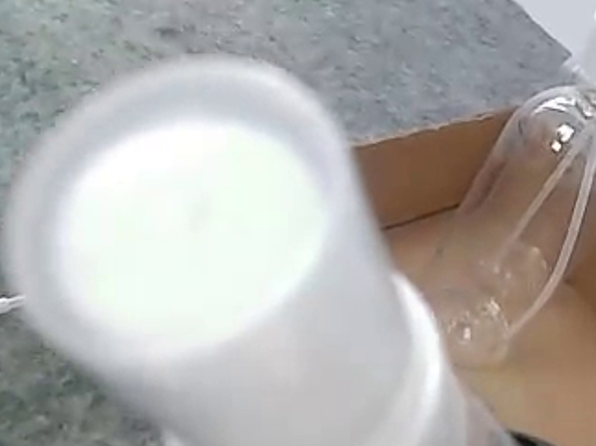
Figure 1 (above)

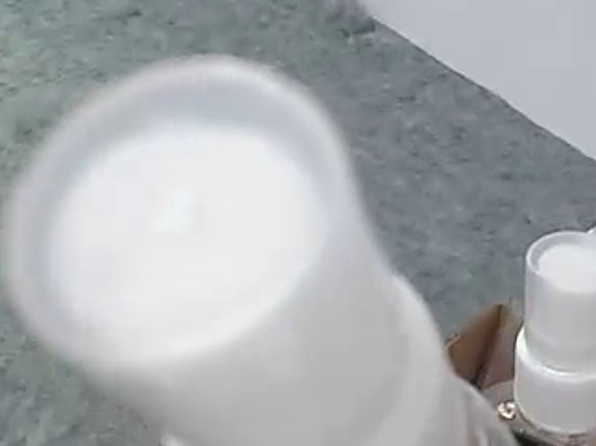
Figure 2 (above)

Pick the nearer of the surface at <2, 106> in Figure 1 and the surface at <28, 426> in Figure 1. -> The surface at <28, 426> in Figure 1.
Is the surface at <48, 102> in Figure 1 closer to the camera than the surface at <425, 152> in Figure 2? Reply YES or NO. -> YES.
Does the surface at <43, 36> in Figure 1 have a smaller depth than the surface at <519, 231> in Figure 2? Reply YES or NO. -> YES.
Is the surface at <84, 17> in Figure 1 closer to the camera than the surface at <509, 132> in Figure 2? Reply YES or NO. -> YES.
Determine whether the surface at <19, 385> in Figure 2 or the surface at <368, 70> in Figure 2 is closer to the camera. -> The surface at <19, 385> in Figure 2.
